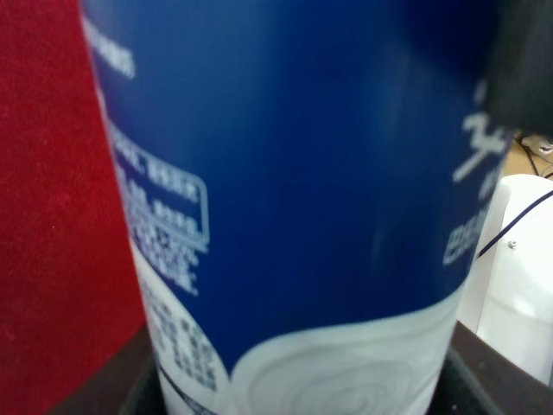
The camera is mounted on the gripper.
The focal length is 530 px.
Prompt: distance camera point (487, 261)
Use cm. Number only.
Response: 40.0

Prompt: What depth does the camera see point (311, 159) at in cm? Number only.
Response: 5.5

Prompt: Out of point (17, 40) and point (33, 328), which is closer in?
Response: point (33, 328)

